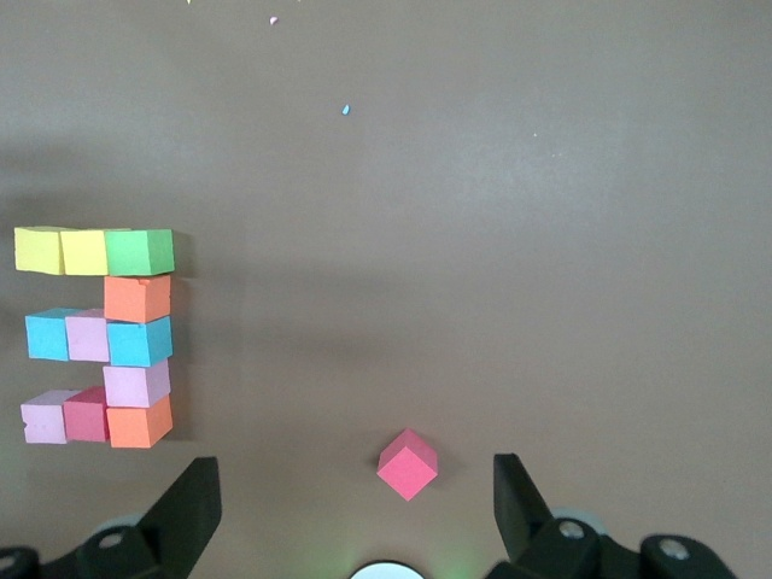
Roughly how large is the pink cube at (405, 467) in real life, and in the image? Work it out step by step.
Real size ≈ 7.6 cm
Edge pixels: (389, 484), (427, 445)
Size in pixels = √((427 - 389)² + (484 - 445)²) = 54 px
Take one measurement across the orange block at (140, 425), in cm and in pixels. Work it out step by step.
Real size ≈ 6.1 cm
Edge pixels: (137, 408), (145, 448)
Size in pixels = √((145 - 137)² + (448 - 408)²) = 41 px
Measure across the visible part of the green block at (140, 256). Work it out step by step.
Real size ≈ 5.7 cm
Edge pixels: (139, 231), (141, 274)
Size in pixels = √((141 - 139)² + (274 - 231)²) = 43 px
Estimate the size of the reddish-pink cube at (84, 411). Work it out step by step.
Real size ≈ 7.2 cm
Edge pixels: (83, 391), (87, 440)
Size in pixels = √((87 - 83)² + (440 - 391)²) = 49 px
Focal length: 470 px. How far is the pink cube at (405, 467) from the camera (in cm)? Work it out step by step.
Depth = focal length · real size / size in pixels = 470 · 7.6 / 54 = 66.1 cm
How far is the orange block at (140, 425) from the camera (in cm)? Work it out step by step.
Depth = focal length · real size / size in pixels = 470 · 6.1 / 41 = 69.9 cm
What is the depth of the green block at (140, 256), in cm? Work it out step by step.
Depth = focal length · real size / size in pixels = 470 · 5.7 / 43 = 62.3 cm
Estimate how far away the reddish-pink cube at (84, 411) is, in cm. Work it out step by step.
Depth = focal length · real size / size in pixels = 470 · 7.2 / 49 = 69.1 cm
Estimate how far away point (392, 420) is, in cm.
68.8
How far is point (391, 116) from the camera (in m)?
0.614
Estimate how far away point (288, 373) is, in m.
0.691
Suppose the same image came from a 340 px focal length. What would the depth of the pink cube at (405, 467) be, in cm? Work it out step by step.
Depth = focal length · real size / size in pixels = 340 · 7.6 / 54 = 47.9 cm
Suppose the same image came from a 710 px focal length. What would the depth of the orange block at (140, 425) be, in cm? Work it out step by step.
Depth = focal length · real size / size in pixels = 710 · 6.1 / 41 = 105.6 cm
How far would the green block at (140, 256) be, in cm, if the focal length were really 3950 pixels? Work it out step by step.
Depth = focal length · real size / size in pixels = 3950 · 5.7 / 43 = 523.6 cm
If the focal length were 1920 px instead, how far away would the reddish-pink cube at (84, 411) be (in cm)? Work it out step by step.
Depth = focal length · real size / size in pixels = 1920 · 7.2 / 49 = 282.1 cm
